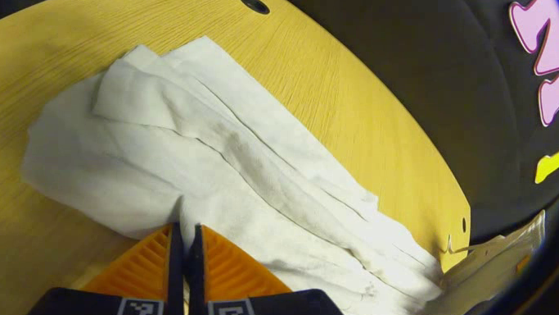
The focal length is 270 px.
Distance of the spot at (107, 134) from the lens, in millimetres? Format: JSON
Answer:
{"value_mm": 130}
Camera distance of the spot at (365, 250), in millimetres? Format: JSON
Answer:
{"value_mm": 217}
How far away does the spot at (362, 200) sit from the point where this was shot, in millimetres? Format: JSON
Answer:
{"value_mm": 255}
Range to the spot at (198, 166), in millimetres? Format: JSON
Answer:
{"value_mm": 161}
